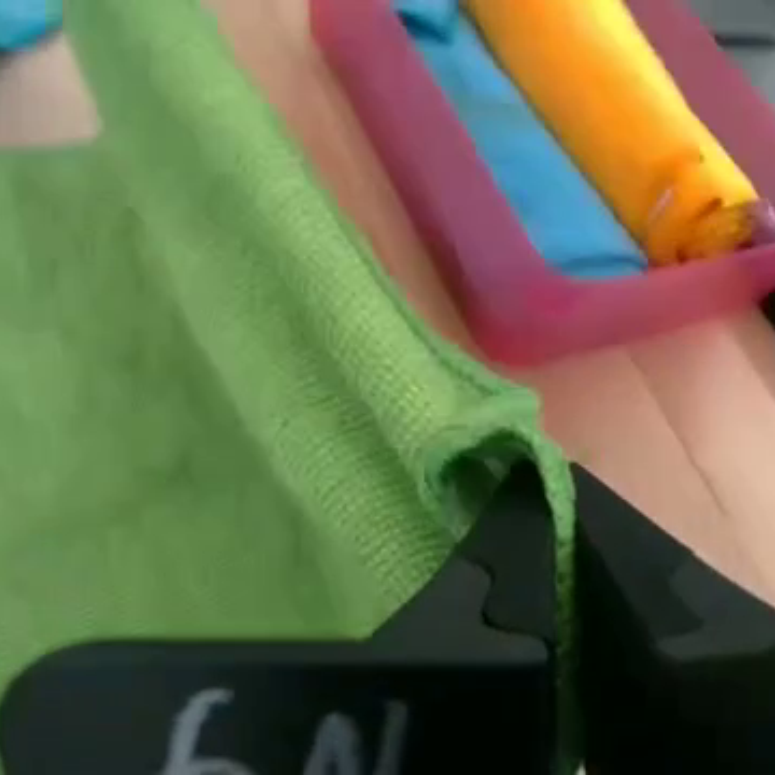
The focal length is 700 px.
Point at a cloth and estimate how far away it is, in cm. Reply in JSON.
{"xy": [569, 44], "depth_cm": 31.8}
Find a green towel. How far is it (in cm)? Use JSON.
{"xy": [143, 431], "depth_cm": 22.4}
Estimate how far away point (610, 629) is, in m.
0.070
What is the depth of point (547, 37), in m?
0.321
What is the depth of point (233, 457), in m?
0.230
